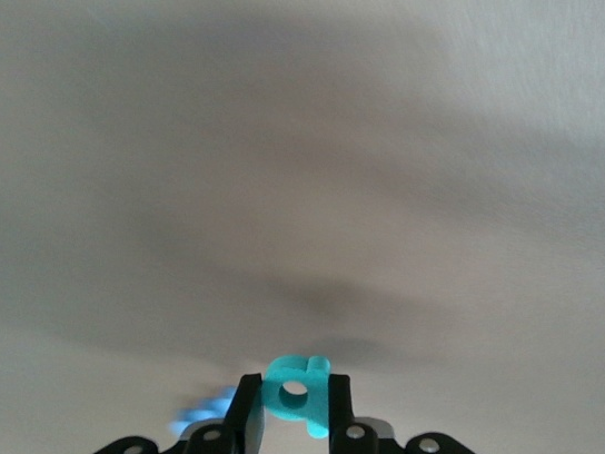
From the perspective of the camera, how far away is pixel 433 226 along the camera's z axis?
0.495 feet

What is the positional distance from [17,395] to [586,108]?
0.877ft

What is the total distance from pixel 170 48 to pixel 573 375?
0.194m

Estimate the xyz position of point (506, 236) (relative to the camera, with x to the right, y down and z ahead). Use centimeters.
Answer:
(7.2, 0.3, 14.9)

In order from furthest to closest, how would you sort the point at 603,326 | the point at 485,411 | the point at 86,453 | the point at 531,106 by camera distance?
the point at 86,453, the point at 485,411, the point at 603,326, the point at 531,106

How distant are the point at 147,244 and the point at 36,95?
0.062 metres

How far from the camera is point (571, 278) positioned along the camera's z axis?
6.00 inches

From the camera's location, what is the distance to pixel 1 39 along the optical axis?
0.143 metres

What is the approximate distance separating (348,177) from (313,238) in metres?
0.027

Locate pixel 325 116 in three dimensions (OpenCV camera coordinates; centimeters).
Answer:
(0.8, -3.6, 14.0)

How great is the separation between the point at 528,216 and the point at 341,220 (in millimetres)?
65

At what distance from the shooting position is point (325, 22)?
129 millimetres

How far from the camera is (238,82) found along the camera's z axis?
5.49 inches

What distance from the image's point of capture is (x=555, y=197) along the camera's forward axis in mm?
141

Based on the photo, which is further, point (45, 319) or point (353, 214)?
point (45, 319)

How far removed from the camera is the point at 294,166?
0.148 meters

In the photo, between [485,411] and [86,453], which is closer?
[485,411]

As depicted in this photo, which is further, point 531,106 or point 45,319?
point 45,319

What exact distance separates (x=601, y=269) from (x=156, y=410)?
19.9 centimetres

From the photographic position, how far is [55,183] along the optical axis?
16.2 centimetres

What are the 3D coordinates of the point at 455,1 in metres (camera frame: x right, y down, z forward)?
(0.044, -0.065, 0.123)

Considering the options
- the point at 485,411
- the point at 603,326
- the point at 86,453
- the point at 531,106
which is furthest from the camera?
the point at 86,453

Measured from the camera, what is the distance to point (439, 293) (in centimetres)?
16.1
